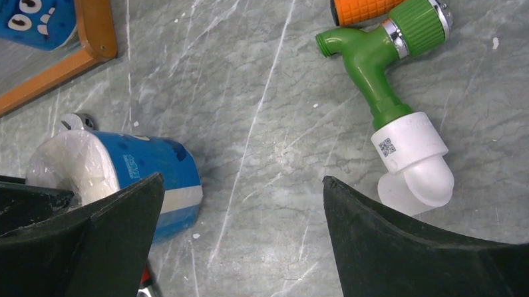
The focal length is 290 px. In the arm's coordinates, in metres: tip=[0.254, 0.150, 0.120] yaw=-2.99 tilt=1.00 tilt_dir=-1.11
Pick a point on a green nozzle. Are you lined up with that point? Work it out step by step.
Green nozzle: at (412, 32)
Going straight down, the gripper lands at: (301, 173)
Error right in the image ≈ 0.086 m
Error up in the image ≈ 0.095 m
Image right, in the arm's axes = (cos(yaw), sin(yaw)) = (cos(-2.99), sin(-2.99)) = (-0.989, -0.151)
Image up, in the arm's axes = (-sin(yaw), cos(yaw)) = (0.151, -0.989)
Move = error right × image right + error up × image up = 0.086 × (-0.989, -0.151) + 0.095 × (0.151, -0.989) = (-0.071, -0.107) m
New position = tip + move = (0.254, 0.150) + (-0.071, -0.107) = (0.183, 0.043) m
Length of the move = √((-0.071)² + (-0.107)²) = 0.128 m
Lined up (within 0.02 m)? 0.128 ≥ 0.02, so no
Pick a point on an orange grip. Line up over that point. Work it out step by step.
Orange grip: at (363, 2)
Going straight down, the gripper lands at: (301, 173)
Error right in the image ≈ 0.057 m
Error up in the image ≈ 0.126 m
Image right, in the arm's axes = (cos(yaw), sin(yaw)) = (cos(-2.99), sin(-2.99)) = (-0.989, -0.151)
Image up, in the arm's axes = (-sin(yaw), cos(yaw)) = (0.151, -0.989)
Move = error right × image right + error up × image up = 0.057 × (-0.989, -0.151) + 0.126 × (0.151, -0.989) = (-0.037, -0.133) m
New position = tip + move = (0.254, 0.150) + (-0.037, -0.133) = (0.217, 0.017) m
Length of the move = √((-0.037)² + (-0.133)²) = 0.138 m
Lined up to begin with (within 0.02 m)? 0.138 ≥ 0.02, so no
